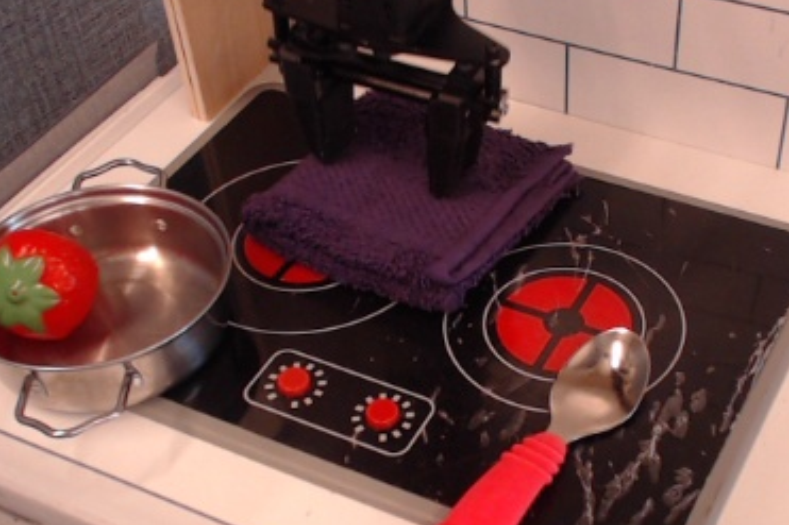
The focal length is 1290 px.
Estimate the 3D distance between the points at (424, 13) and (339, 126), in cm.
7.3
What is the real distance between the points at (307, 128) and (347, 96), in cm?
2.5
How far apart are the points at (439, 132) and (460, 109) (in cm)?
1.5
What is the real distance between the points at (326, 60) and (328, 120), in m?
0.029
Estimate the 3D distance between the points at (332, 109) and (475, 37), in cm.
7.8
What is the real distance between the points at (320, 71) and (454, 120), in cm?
6.1
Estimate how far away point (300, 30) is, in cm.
51.2
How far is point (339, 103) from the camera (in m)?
0.539
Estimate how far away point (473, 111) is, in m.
0.500
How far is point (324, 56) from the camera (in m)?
0.513
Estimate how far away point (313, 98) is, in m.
0.518
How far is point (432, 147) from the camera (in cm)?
50.8
